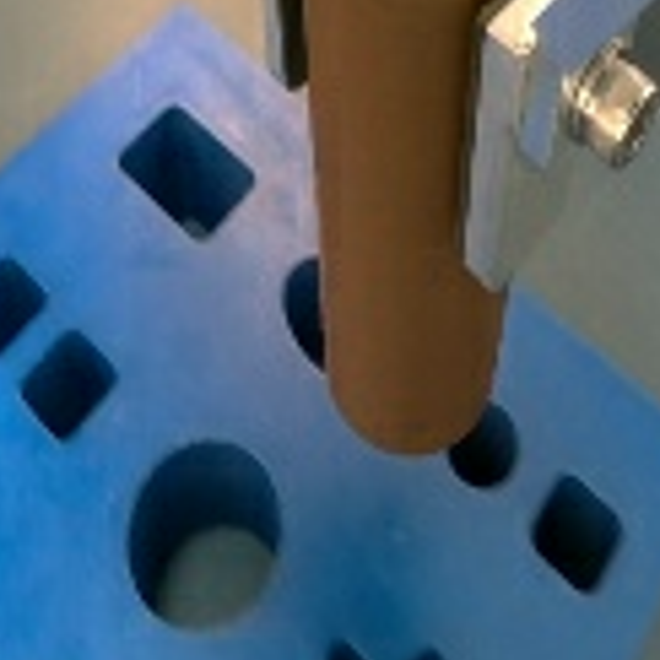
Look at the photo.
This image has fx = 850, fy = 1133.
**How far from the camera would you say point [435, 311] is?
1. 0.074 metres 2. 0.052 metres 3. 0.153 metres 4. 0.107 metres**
3.

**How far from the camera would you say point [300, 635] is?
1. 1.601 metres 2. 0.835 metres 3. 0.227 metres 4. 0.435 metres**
3.

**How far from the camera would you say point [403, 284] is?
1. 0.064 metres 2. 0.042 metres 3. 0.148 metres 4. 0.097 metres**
3.

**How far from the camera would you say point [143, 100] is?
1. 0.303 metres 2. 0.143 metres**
1.

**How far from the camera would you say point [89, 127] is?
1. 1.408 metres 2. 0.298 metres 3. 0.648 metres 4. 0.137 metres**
2.

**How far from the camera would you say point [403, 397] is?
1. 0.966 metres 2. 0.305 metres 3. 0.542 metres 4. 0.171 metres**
4.

